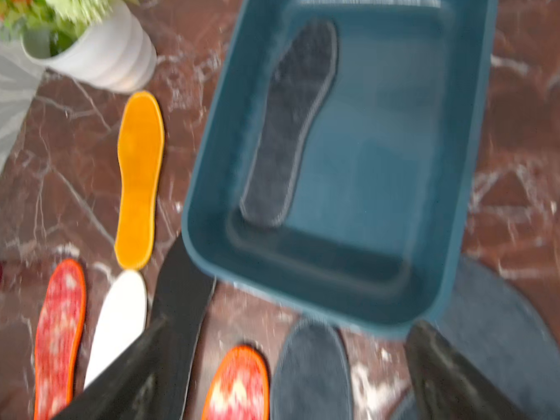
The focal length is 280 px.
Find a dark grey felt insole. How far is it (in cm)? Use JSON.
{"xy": [303, 74], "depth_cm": 34.4}
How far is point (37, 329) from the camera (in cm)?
38.4
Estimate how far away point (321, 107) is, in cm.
33.6
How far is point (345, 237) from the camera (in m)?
0.30
